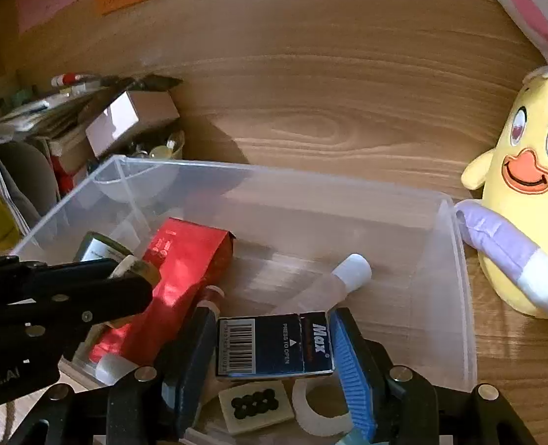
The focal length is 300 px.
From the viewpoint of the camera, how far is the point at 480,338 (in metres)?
0.162

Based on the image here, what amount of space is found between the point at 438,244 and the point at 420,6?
0.191m

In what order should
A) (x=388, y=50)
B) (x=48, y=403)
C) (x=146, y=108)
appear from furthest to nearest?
(x=146, y=108), (x=388, y=50), (x=48, y=403)

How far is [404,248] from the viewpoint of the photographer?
0.643 feet

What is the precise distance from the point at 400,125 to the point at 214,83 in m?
0.183

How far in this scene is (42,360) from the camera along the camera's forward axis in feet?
0.201

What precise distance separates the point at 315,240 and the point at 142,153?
0.599ft

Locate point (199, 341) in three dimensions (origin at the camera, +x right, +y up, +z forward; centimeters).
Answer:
(-2.5, -4.0, 9.3)

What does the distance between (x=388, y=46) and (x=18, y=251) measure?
31.7cm

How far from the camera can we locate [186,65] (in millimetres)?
271

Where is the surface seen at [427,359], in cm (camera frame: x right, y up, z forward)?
(8.1, -7.0, 13.2)

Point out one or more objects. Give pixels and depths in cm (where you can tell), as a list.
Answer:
- white cap (343, 273): 19.2 cm
- tape ring (321, 421)
- dark blue Max staple box (274, 344): 11.3 cm
- bin (458, 289): 11.3 cm
- mahjong tile (256, 407): 13.0 cm

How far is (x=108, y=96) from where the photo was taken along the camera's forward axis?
24.1cm

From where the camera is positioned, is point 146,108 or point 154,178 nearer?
point 154,178

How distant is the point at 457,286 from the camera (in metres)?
0.115

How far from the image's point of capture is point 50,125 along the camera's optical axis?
22.5cm

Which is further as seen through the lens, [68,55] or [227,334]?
[68,55]

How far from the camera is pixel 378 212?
0.185m
